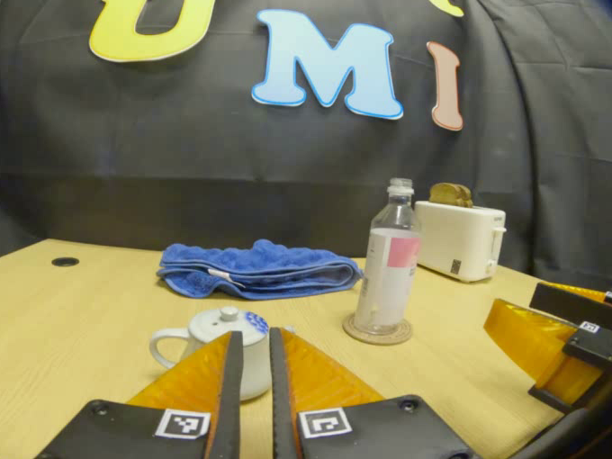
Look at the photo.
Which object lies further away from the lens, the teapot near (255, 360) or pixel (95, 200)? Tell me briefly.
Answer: pixel (95, 200)
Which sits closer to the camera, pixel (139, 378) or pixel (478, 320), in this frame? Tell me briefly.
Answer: That's pixel (139, 378).
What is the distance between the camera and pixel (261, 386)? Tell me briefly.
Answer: 0.201 meters.
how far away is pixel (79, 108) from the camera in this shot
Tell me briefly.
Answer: Depth: 0.455 meters.
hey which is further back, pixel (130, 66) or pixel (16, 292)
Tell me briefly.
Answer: Pixel (130, 66), I'd say.
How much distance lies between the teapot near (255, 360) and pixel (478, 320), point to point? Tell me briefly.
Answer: I get 0.366 meters.
